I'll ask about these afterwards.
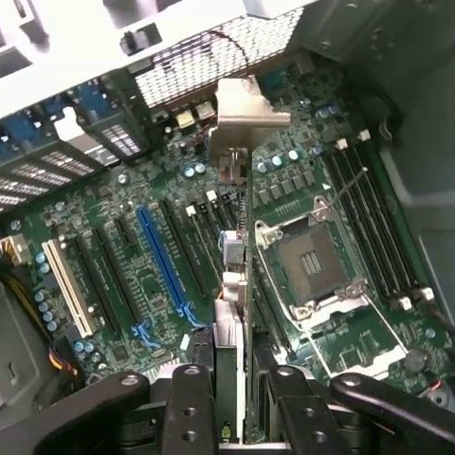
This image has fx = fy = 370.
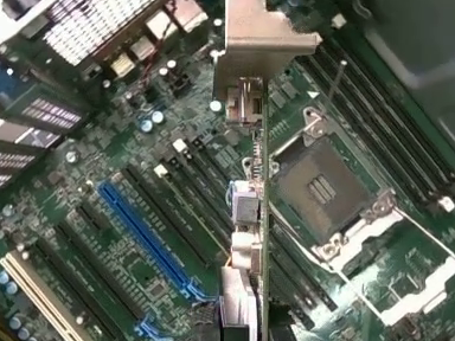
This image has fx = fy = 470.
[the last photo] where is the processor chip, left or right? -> right
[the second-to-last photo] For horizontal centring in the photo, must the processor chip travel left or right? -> left
